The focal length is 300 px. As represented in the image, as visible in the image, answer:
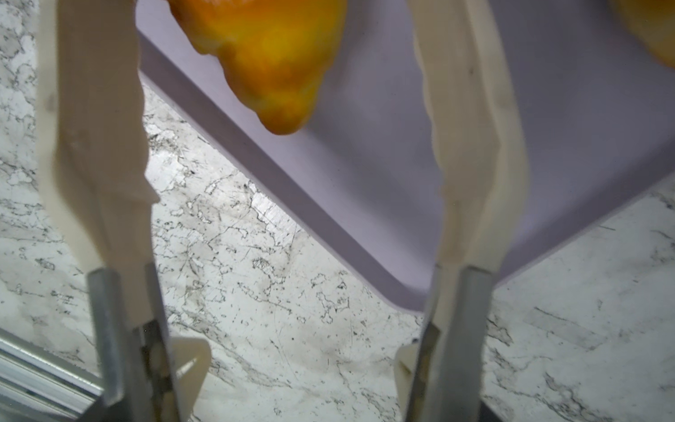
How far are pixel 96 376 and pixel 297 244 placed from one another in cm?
18.3

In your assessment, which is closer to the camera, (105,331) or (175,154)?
(105,331)

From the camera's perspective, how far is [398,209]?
0.522 feet

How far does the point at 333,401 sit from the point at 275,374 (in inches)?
2.00

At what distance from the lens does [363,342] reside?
0.682 feet

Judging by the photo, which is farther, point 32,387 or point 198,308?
point 32,387

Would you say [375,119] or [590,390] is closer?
[375,119]

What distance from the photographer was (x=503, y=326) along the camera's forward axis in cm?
21.2

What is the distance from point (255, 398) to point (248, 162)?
180 millimetres

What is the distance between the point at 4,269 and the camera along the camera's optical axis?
15.5 centimetres

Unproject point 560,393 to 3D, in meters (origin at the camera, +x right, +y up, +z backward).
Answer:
(0.153, -0.117, -0.248)

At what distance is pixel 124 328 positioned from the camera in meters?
0.061

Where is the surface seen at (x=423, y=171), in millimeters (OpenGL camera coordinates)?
(40, 18, -150)

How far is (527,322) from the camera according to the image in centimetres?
21.1

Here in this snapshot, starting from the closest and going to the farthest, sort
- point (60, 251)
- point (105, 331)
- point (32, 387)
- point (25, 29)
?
point (105, 331), point (25, 29), point (60, 251), point (32, 387)

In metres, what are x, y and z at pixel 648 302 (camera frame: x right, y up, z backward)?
(0.179, -0.048, -0.211)

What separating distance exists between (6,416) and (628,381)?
0.454 m

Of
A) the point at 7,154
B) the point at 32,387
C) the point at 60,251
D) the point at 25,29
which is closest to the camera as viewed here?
the point at 25,29

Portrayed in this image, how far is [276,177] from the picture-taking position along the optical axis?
0.462 ft

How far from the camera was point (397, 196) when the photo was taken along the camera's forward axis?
155mm

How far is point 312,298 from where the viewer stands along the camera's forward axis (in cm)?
18.6

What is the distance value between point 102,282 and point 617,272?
0.248 metres

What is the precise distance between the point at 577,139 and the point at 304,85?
129 millimetres
